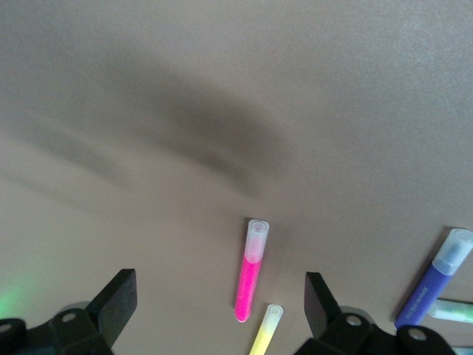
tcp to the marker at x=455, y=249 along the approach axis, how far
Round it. 4 centimetres along the approach axis.
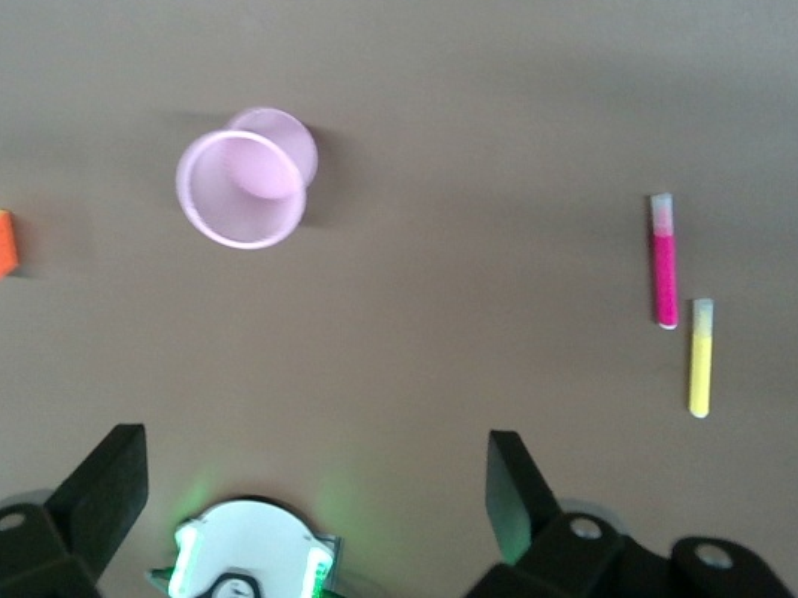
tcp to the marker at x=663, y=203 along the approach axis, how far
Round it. 33 centimetres along the approach axis.
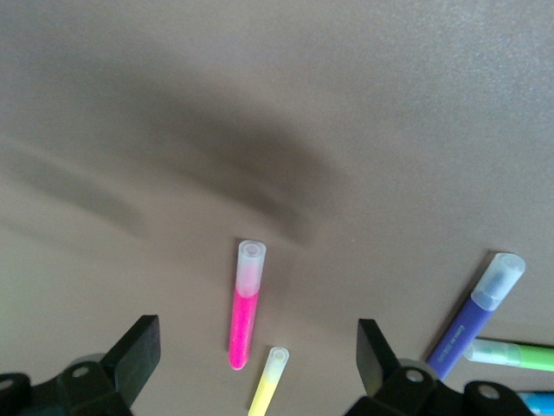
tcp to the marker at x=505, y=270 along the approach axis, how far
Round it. 2 centimetres along the approach axis.
